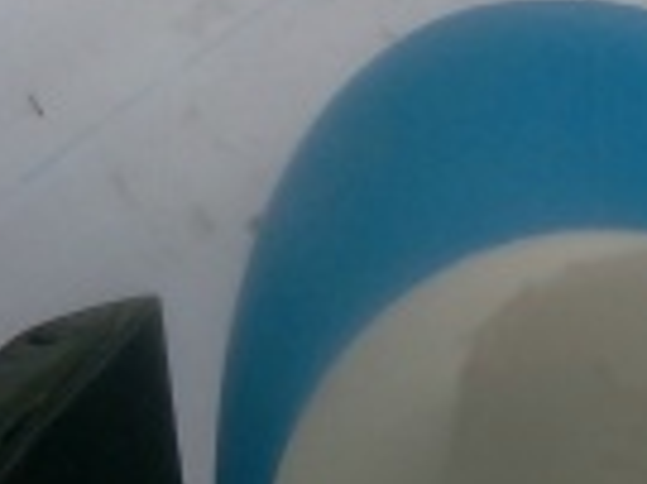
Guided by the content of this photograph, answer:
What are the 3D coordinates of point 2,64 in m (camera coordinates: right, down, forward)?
(-0.071, -0.040, 0.252)

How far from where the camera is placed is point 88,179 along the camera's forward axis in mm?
249

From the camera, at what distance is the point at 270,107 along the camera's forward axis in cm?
24.2

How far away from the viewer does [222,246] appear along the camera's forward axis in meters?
0.24

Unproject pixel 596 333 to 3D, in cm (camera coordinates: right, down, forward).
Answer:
(1.1, 0.4, 4.2)

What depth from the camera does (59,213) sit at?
25.0 cm

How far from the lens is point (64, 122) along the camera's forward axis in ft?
0.82

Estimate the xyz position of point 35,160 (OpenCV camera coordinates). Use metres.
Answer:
(-0.063, -0.018, 0.251)

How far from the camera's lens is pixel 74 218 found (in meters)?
0.25

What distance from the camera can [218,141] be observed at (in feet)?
0.80

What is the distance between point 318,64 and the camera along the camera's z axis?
240 millimetres

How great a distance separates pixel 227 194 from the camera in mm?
244
